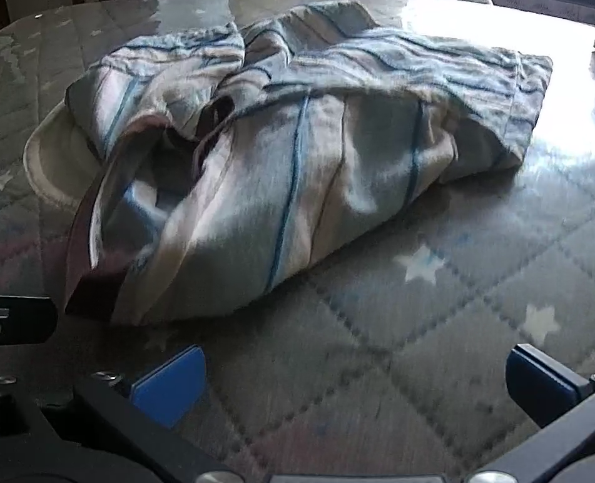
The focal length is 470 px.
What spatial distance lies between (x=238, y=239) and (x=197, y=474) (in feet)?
0.378

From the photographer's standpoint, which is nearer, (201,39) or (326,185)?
(326,185)

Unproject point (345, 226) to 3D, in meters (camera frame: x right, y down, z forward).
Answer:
(0.021, -0.007, 0.205)

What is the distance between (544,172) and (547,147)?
0.033 metres

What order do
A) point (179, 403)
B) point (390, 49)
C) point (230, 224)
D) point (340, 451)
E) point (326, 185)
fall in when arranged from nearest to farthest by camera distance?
point (179, 403), point (340, 451), point (230, 224), point (326, 185), point (390, 49)

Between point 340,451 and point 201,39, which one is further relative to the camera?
point 201,39

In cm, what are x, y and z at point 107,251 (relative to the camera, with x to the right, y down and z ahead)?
(-8.8, 0.5, 20.2)

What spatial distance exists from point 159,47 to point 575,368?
0.403 metres

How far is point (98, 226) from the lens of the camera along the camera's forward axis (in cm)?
20.2

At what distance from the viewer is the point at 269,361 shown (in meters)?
0.173

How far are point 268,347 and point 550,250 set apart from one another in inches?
5.61

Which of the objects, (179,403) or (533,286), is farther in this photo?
(533,286)

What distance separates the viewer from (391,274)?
0.201 metres

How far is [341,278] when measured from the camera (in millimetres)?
201

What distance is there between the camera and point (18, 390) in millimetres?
78

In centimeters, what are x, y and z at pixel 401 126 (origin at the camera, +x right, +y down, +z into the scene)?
(5.4, -6.1, 23.6)

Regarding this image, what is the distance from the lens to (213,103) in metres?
0.267

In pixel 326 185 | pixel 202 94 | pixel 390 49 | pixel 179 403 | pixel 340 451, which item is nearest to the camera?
pixel 179 403

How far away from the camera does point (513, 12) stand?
0.516m

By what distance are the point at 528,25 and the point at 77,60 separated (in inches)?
20.83

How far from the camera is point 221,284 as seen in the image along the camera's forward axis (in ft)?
0.560

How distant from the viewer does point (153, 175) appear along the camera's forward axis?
23.4 cm

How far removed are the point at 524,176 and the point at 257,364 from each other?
7.35 inches
